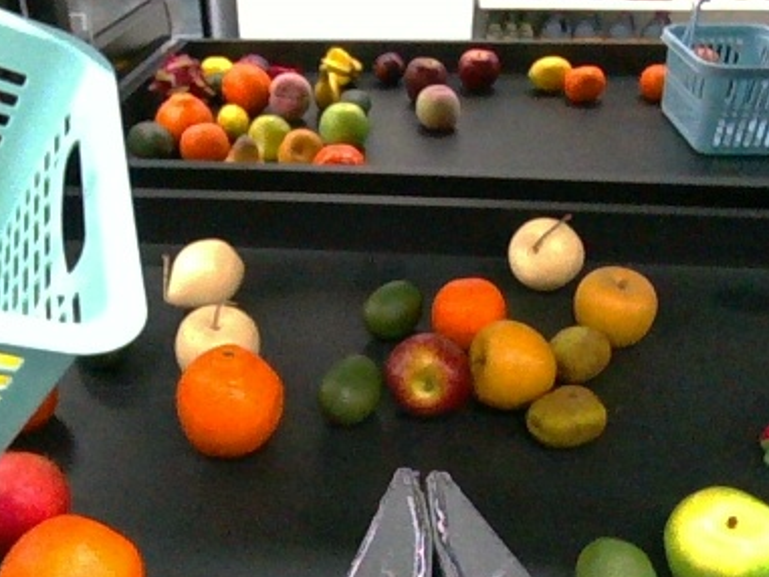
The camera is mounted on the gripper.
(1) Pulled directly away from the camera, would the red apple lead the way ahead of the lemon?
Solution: no
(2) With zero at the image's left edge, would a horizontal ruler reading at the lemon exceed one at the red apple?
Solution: yes
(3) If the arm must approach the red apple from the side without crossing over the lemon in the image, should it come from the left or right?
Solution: left
